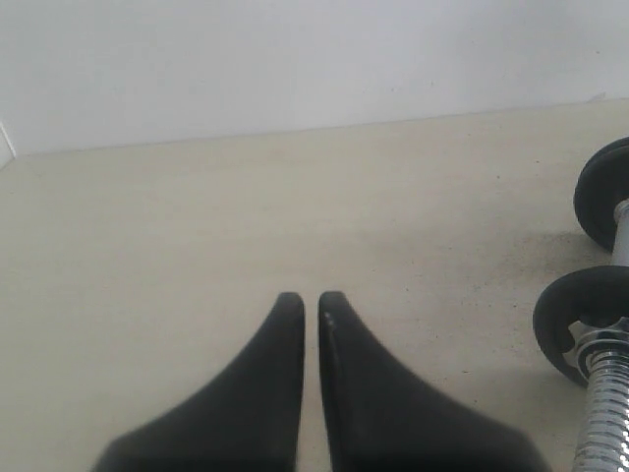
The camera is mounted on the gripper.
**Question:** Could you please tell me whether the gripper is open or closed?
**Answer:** Nearly closed.

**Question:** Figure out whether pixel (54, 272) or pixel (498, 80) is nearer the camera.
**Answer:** pixel (54, 272)

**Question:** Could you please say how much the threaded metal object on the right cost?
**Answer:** Sorry, the photo can't tell me that.

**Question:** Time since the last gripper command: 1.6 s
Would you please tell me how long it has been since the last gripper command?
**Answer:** 1.6 s.

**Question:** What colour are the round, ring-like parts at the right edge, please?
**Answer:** Black.

